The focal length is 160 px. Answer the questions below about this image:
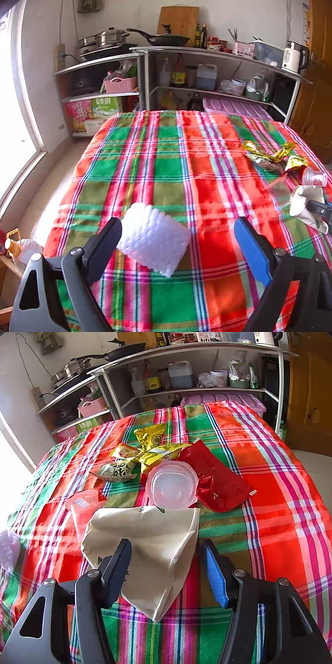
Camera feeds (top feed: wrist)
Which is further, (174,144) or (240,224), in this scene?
(174,144)

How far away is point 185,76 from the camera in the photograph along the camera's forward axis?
107.5 centimetres

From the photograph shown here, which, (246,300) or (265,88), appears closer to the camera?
(246,300)

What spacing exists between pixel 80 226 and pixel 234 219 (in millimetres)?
193

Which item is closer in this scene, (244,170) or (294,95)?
(244,170)

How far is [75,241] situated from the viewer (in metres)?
0.15

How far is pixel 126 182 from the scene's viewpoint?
22.6 centimetres

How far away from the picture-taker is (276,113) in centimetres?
100.3

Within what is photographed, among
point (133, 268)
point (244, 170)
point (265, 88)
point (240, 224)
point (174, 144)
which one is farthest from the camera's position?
point (265, 88)

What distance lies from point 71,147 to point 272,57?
69.16 inches

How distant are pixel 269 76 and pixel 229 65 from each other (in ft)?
1.26

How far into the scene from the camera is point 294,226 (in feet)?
0.52

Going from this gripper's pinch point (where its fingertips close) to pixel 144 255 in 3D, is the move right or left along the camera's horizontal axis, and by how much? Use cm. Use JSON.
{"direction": "left", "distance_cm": 2.9}

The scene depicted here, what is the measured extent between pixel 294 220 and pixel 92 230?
11.00 inches

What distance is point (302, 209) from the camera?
151 mm

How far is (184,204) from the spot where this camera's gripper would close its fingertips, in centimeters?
6.9

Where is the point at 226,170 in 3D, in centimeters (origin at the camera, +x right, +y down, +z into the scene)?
(9.8, 0.8, 24.2)

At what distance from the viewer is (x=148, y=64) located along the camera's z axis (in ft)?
2.74

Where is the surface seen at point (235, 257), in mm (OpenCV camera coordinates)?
(75, 100, 139)

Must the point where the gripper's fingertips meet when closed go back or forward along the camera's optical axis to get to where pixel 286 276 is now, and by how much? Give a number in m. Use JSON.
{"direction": "back", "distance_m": 0.087}

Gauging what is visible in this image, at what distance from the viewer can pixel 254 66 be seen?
98.3 cm

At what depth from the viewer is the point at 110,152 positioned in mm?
284

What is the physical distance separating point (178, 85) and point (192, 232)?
1.19 metres

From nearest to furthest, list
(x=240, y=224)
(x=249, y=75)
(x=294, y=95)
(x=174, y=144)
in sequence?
(x=240, y=224) < (x=174, y=144) < (x=294, y=95) < (x=249, y=75)

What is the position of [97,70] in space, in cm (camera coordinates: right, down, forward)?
(-51.5, -70.3, 92.0)

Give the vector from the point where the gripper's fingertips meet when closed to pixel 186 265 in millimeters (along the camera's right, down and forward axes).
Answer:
(11, 60, 11)

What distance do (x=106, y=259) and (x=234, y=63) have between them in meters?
1.46
